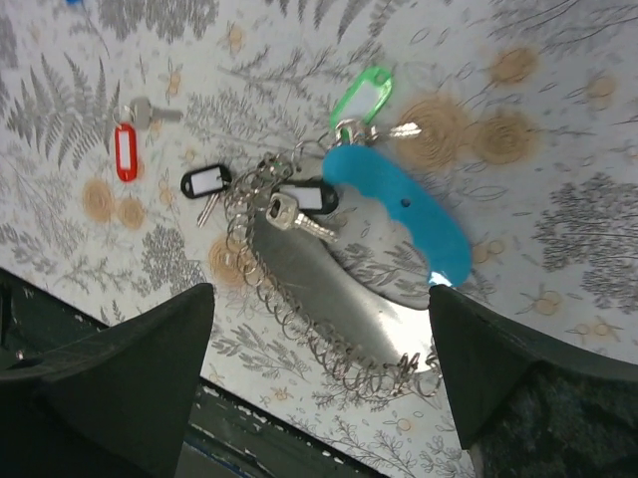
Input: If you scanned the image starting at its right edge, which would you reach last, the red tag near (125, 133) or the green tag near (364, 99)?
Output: The red tag.
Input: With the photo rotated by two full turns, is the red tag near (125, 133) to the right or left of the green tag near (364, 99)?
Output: Left.
